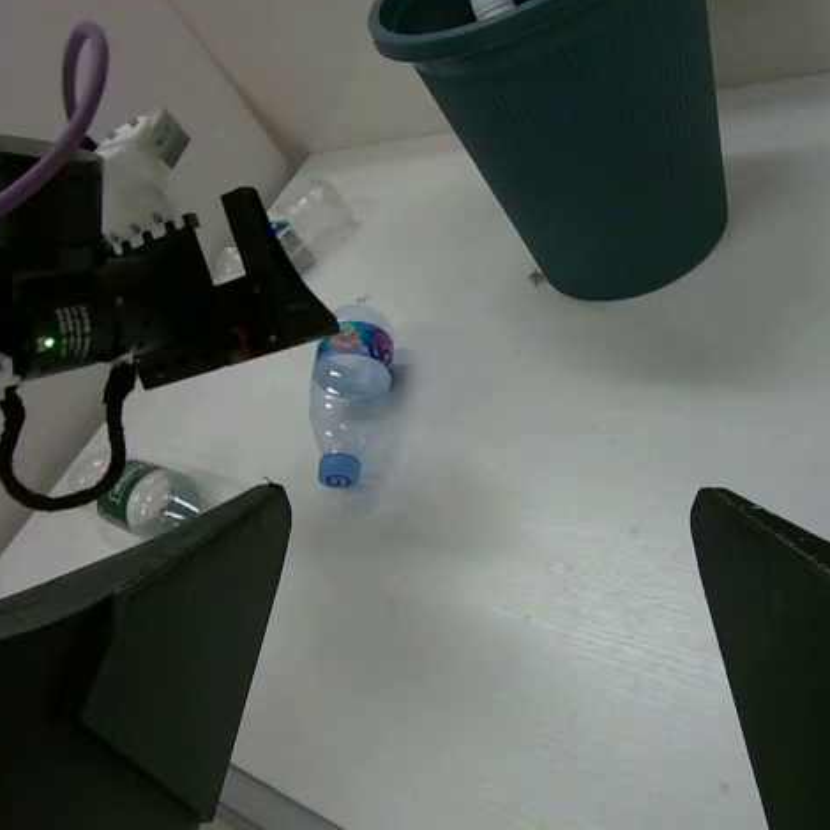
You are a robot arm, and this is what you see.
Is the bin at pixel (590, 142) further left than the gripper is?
No
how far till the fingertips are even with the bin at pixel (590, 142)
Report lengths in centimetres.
33.4 centimetres
